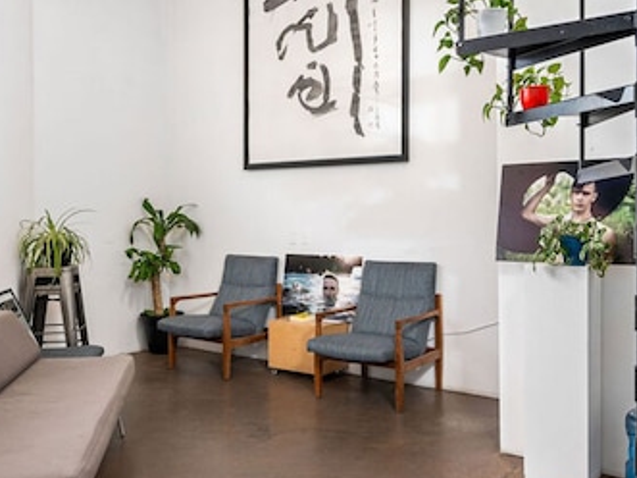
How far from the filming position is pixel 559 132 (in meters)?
3.01

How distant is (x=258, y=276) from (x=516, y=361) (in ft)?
8.99

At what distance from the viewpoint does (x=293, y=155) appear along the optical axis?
519 centimetres

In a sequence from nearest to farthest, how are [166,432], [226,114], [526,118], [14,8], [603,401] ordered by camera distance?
[526,118], [603,401], [166,432], [14,8], [226,114]

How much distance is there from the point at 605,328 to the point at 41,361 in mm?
3192

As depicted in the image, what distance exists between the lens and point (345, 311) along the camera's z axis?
460cm

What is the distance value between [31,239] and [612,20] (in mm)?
4021

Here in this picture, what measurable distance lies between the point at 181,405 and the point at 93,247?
1865 millimetres

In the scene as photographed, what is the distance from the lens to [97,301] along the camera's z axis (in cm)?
526

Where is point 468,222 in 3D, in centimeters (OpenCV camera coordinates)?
(110, -12, 433)

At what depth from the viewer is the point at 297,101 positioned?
5178 mm

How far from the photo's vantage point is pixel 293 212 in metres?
5.24

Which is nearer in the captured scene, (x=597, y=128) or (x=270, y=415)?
(x=597, y=128)

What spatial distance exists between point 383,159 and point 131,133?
246 centimetres

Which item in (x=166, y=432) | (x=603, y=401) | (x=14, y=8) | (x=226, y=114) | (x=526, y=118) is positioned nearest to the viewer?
(x=526, y=118)

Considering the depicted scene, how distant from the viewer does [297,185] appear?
17.1 ft

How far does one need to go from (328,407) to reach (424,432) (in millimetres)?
738

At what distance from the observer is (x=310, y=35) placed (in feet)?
16.7

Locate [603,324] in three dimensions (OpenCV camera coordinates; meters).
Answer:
(1.40, 0.42, 2.89)

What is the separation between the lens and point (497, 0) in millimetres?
2680

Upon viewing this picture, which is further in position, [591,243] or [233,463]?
[233,463]

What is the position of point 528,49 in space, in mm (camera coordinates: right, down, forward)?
(925, -835, 2573)
